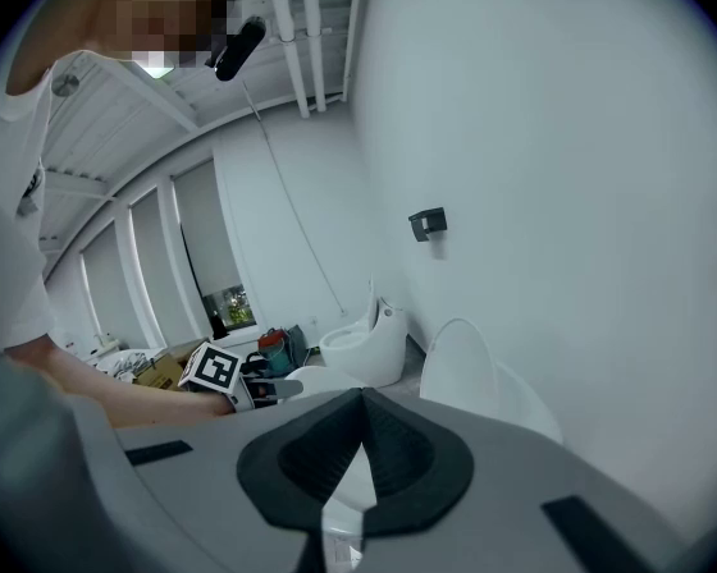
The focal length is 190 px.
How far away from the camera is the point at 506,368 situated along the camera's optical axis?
0.392 m

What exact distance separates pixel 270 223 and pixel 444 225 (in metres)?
1.658

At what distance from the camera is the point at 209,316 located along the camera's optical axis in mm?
2064

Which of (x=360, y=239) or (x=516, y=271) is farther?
(x=360, y=239)

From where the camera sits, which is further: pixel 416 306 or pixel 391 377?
pixel 416 306

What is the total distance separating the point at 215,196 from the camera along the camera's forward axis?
181.2 cm

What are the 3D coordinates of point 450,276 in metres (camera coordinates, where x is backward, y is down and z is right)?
(-0.884, -0.048, 0.443)

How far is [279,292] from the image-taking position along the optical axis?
1.920 metres

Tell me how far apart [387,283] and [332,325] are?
2.413ft

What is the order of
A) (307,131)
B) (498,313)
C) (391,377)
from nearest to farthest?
(498,313) < (391,377) < (307,131)

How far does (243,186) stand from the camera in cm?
171.0

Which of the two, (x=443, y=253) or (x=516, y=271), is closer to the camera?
(x=516, y=271)

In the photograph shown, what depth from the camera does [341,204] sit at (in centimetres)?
182.9

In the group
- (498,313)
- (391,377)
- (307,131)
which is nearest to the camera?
(498,313)

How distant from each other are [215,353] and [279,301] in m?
1.802

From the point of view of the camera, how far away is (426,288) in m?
1.191

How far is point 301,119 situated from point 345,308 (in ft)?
6.905

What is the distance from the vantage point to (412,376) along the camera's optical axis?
4.417 feet

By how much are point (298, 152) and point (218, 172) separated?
36.26 inches

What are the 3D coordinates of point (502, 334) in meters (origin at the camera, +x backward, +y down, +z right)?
(-0.592, 0.172, 0.520)

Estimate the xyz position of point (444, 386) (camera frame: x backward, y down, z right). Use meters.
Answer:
(-0.444, 0.261, 0.226)

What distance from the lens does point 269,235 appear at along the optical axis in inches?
71.71

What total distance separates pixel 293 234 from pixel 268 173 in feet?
2.343
